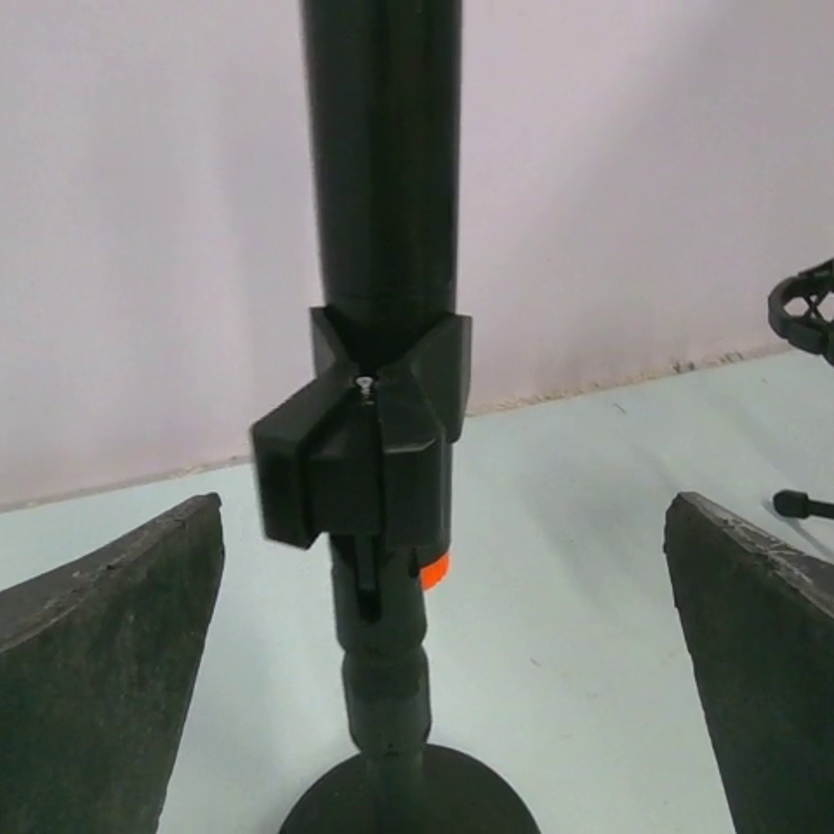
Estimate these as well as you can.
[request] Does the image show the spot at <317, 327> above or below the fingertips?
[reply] The spot at <317, 327> appears above the fingertips in the image.
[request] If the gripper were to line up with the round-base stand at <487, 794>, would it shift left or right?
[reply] The round-base stand at <487, 794>? right.
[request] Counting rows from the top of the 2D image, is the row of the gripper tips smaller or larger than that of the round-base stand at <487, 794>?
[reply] The row number is smaller for the gripper tips.
